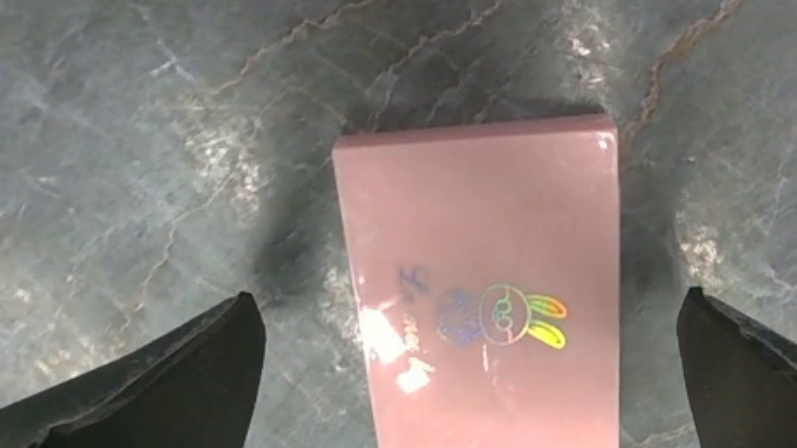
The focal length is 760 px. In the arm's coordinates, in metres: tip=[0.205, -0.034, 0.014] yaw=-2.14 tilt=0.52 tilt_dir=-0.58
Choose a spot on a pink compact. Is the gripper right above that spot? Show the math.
Pink compact: at (478, 203)
Where the gripper would land: (469, 312)
Error right in the image ≈ 0.002 m
Error up in the image ≈ 0.024 m
Image right, in the arm's axes = (cos(yaw), sin(yaw)) = (cos(-2.14), sin(-2.14)) = (-0.539, -0.842)
Image up, in the arm's axes = (-sin(yaw), cos(yaw)) = (0.842, -0.539)
Move = error right × image right + error up × image up = 0.002 × (-0.539, -0.842) + 0.024 × (0.842, -0.539) = (0.019, -0.015) m
New position = tip + move = (0.205, -0.034) + (0.019, -0.015) = (0.224, -0.049) m
Length of the move = √(0.019² + (-0.015)²) = 0.024 m
Lined up (within 0.02 m)? 0.024 ≥ 0.02, so no
